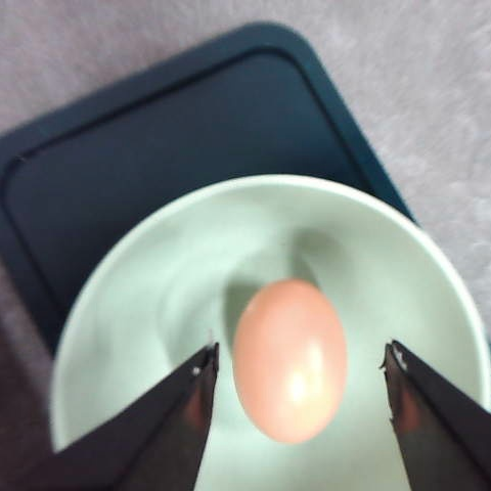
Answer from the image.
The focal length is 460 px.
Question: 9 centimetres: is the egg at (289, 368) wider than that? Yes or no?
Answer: No.

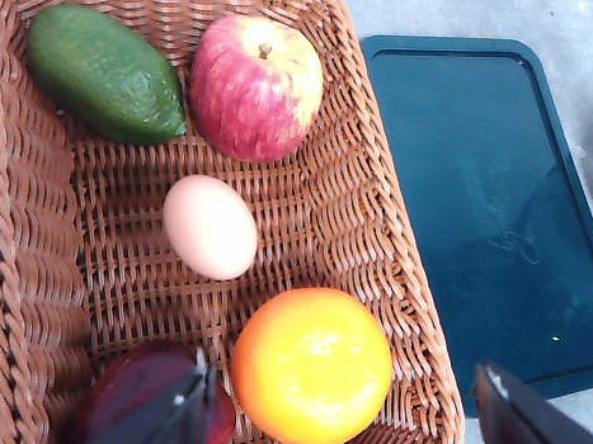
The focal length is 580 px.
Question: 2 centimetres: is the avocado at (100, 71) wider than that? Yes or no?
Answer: Yes.

